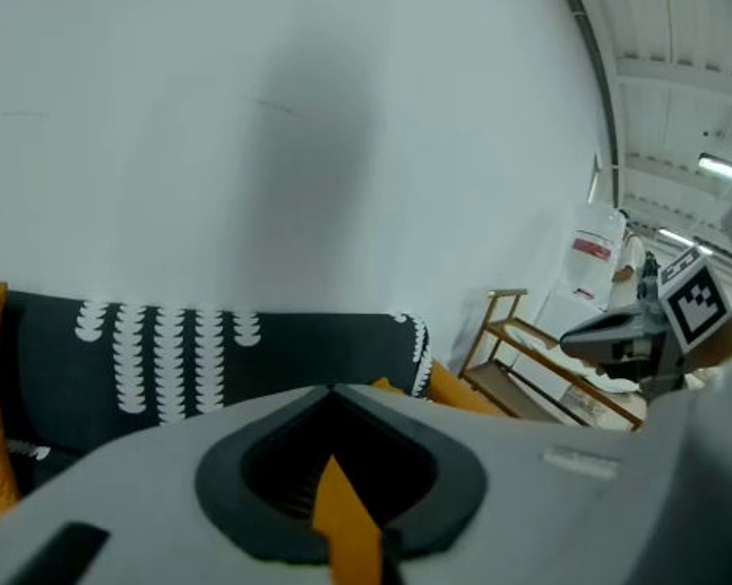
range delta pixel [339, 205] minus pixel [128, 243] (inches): 7
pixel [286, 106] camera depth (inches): 12
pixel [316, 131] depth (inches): 14
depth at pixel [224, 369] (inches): 14
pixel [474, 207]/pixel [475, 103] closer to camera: pixel [475, 103]
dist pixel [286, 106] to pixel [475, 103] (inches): 21
